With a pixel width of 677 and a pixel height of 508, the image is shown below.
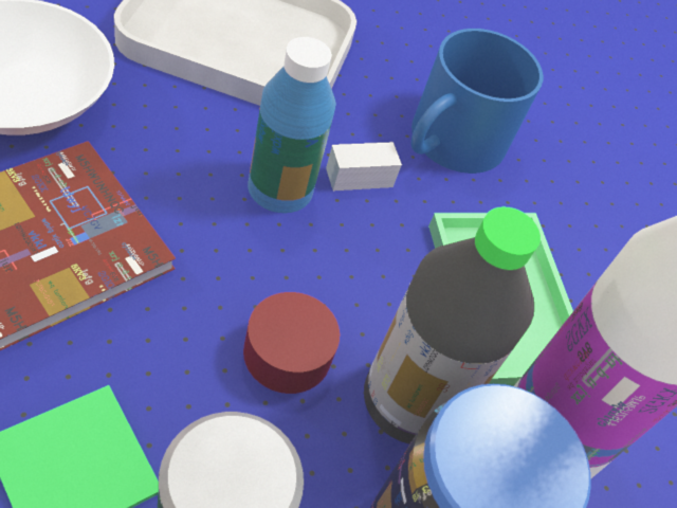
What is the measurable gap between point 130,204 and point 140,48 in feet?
0.550

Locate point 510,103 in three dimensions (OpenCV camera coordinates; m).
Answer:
(0.134, -0.117, 0.626)

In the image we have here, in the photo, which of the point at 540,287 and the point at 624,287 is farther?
the point at 540,287

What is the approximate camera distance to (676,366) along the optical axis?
397 mm

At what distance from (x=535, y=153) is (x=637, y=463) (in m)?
0.288

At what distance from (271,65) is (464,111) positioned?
18.7 cm

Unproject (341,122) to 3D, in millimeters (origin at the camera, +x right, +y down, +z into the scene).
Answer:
(2, -114, 695)

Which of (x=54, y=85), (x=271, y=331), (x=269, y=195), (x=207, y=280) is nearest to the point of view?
(x=271, y=331)

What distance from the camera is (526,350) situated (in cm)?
58.5

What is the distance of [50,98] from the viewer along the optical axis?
2.098 feet

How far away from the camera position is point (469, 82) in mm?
716

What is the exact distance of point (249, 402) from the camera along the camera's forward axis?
522mm

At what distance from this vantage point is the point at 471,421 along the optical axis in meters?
0.394

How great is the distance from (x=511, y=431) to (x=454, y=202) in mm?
298

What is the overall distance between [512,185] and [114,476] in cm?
40.2

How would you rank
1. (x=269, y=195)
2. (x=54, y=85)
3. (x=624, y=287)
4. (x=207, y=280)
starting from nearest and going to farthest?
1. (x=624, y=287)
2. (x=207, y=280)
3. (x=269, y=195)
4. (x=54, y=85)

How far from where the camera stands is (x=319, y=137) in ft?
1.855

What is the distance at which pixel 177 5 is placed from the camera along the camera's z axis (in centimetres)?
73.9

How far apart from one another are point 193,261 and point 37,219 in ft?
0.361

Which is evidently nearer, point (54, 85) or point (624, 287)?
point (624, 287)

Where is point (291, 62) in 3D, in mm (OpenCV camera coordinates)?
(-31, -124, 524)

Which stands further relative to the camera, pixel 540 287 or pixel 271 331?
pixel 540 287

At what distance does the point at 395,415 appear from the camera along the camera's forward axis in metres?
0.507
